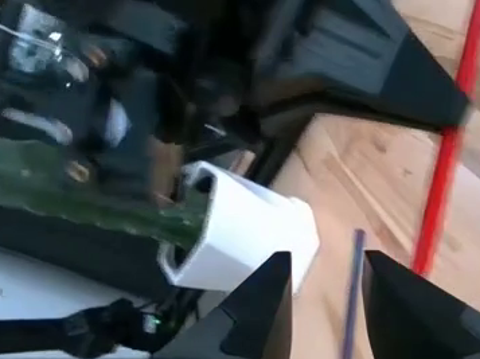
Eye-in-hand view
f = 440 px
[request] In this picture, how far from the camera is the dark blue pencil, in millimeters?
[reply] ~460 mm
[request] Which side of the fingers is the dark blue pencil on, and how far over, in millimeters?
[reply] Right by 60 mm
